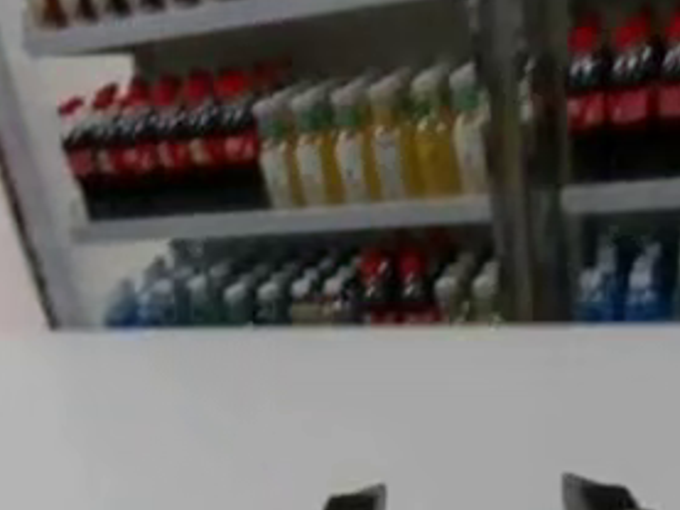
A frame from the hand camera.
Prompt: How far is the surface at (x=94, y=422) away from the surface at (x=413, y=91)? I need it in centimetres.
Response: Roughly 89.3 centimetres.

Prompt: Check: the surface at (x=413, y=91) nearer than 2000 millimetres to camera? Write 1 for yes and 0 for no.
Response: 1

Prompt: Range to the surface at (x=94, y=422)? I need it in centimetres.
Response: Roughly 61.4 centimetres.

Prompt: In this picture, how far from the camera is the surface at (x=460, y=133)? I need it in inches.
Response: Roughly 52.4 inches.

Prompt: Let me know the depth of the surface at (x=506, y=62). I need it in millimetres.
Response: Roughly 1159 millimetres.

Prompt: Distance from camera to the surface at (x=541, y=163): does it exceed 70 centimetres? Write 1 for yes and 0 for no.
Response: 1

